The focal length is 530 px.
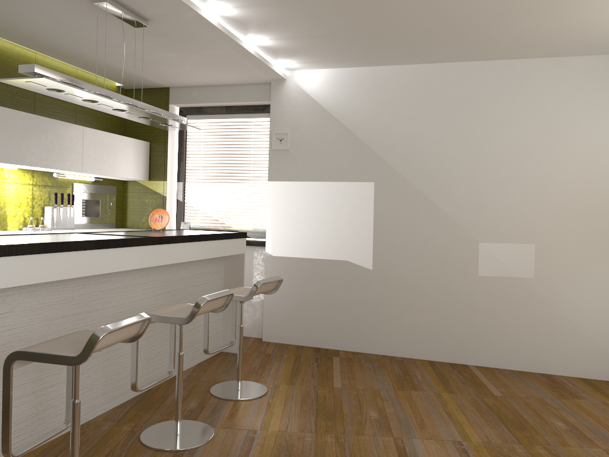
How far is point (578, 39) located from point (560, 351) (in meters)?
2.59

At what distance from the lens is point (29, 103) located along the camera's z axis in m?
4.71

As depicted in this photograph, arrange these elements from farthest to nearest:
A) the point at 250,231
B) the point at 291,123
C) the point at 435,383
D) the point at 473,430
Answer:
the point at 250,231 → the point at 291,123 → the point at 435,383 → the point at 473,430

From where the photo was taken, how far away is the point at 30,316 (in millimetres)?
2786

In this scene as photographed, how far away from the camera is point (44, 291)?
2.87 m

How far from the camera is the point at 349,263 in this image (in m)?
5.14

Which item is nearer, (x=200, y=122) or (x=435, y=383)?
(x=435, y=383)

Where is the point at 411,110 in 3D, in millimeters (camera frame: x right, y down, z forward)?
(999, -1105, 4936)

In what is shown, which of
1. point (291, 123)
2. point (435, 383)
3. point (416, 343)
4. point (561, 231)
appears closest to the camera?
point (435, 383)

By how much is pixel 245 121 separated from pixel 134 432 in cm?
358

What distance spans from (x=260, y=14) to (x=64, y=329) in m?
2.51

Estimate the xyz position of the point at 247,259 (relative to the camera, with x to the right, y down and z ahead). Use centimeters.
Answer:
(-60, 33, 559)

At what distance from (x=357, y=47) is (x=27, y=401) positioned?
3.55 metres

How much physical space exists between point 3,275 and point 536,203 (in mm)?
4088

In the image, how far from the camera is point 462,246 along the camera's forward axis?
4812 mm

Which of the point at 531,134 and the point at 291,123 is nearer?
the point at 531,134

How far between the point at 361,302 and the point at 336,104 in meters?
1.94

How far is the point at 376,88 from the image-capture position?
5.03 metres

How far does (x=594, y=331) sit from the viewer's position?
177 inches

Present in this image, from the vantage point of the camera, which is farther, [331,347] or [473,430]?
[331,347]

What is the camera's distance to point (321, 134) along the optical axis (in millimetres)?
5204

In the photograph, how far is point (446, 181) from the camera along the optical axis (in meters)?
4.85

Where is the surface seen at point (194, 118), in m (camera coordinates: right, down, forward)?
(-1.24, -1.24, 5.95)
